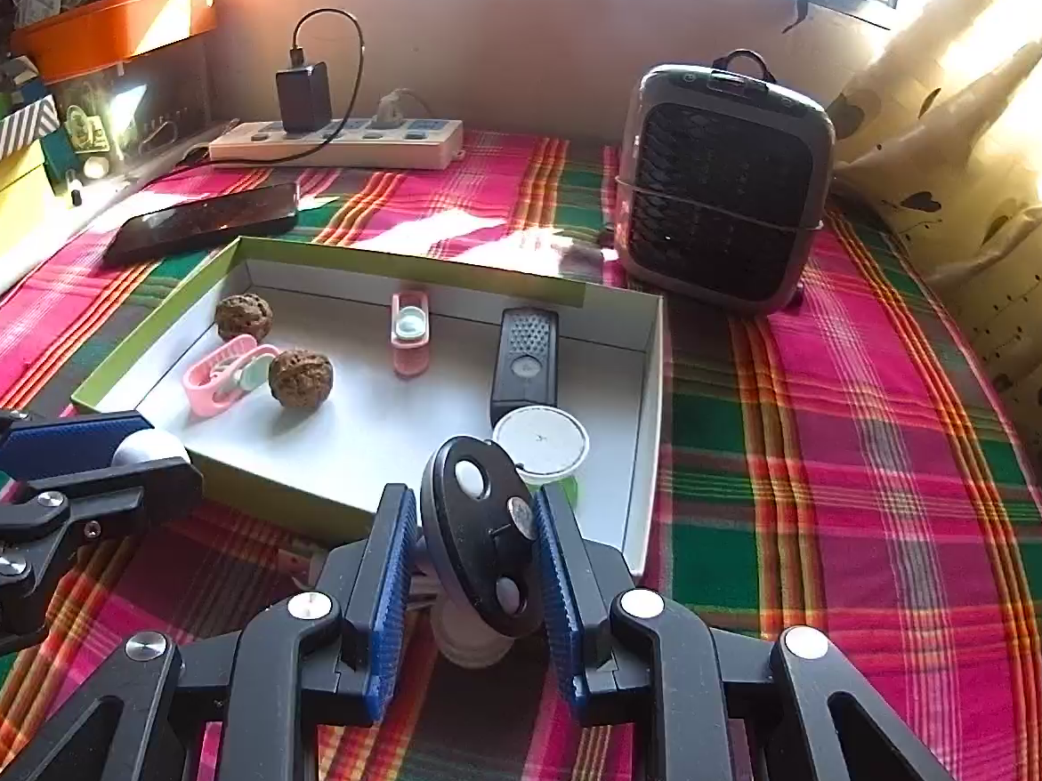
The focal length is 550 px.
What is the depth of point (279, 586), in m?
0.18
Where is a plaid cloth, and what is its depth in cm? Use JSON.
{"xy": [844, 482], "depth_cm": 20.4}
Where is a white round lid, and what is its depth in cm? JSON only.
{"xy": [543, 438], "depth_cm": 18.8}
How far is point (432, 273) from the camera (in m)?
0.28
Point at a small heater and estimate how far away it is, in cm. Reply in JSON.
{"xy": [726, 157], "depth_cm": 24.4}
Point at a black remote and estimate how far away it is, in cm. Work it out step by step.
Position in the image: (523, 378)
Edge pixels: (496, 365), (556, 367)
Apparent span = sqrt((556 - 496)^2 + (367 - 365)^2) = 60 px
Actual span ≈ 2.6 cm
Depth = focal length * actual span / apparent span = 550 * 2.6 / 60 = 23.8 cm
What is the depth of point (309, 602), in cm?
7.8
